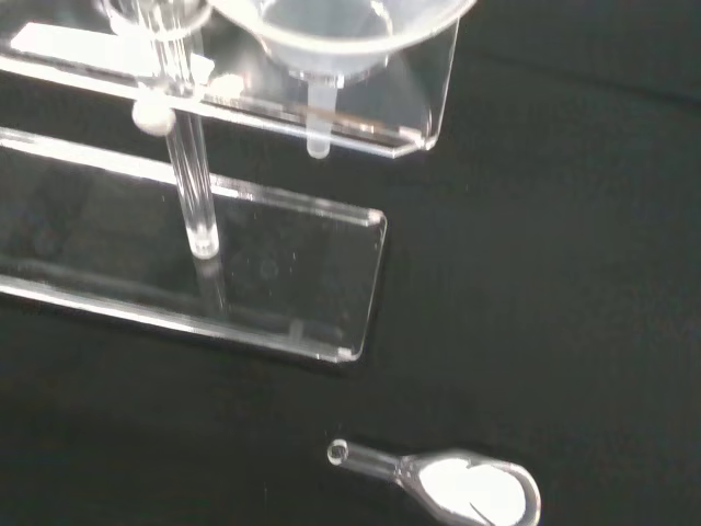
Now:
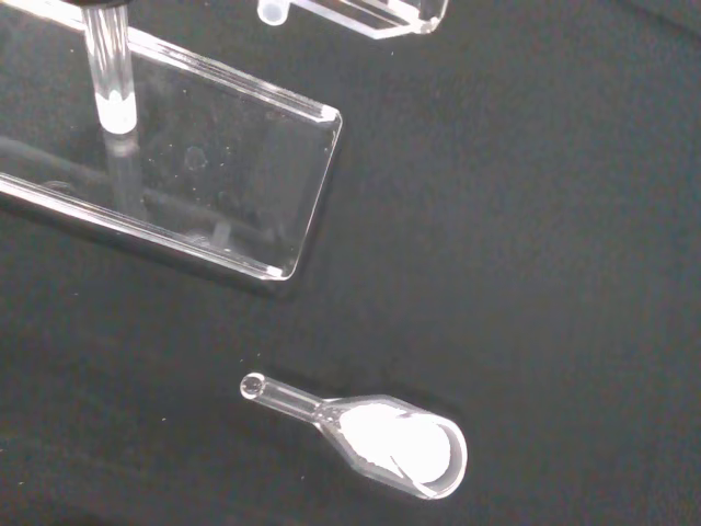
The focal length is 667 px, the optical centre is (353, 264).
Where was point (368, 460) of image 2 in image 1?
[450, 510]
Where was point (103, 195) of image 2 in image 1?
[198, 308]
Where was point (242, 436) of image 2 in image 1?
[334, 501]
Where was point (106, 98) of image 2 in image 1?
[195, 230]
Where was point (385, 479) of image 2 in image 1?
out of view
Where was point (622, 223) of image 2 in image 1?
[655, 272]
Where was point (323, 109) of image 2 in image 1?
[369, 213]
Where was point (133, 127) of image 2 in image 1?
[217, 251]
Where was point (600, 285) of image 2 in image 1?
[644, 331]
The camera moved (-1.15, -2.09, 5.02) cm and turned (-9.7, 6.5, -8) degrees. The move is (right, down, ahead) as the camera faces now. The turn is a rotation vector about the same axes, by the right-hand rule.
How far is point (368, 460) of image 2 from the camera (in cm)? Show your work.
Match in image 1: (450, 510)
Lens distortion: small
Corrected for the turn = (450, 510) rotated by (9.7, -6.5, 8) degrees = (345, 392)
Shift in y = 392 - 460 = -68 px
Pixels from centre = 392 - 264 = 128 px
Depth = (focal length * move down - pixels from centre * move ahead) / shift = (667 * (-2.09) - 128 * 5.02) / (-68) = (-1394.03 - 642.56) / (-68) = -2036.59 / (-68) = 29.9 cm
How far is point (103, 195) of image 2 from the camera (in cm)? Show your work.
Match in image 1: (198, 308)
Lens distortion: small
Corrected for the turn = (198, 308) rotated by (9.7, -6.5, 8) degrees = (118, 166)
Shift in y = 166 - 195 = -29 px
Pixels from centre = 166 - 264 = -98 px
Depth = (focal length * move down - pixels from centre * move ahead) / shift = (667 * (-2.09) - (-98) * 5.02) / (-29) = (-1394.03 - (-491.96)) / (-29) = -902.07 / (-29) = 31.1 cm
